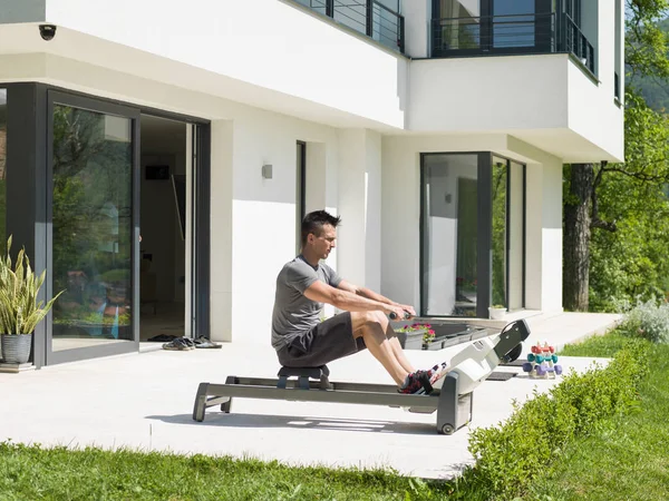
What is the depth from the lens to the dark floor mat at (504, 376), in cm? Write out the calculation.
Edge pixels: (489, 375), (515, 376)
Actual size across the view ≈ 26.6 cm
Size in pixels = sqrt((515 - 489)^2 + (376 - 375)^2) = 26 px
Focal length ≈ 1050 px
Depth = focal length * actual size / size in pixels = 1050 * 26.6 / 26 = 1074.2 cm
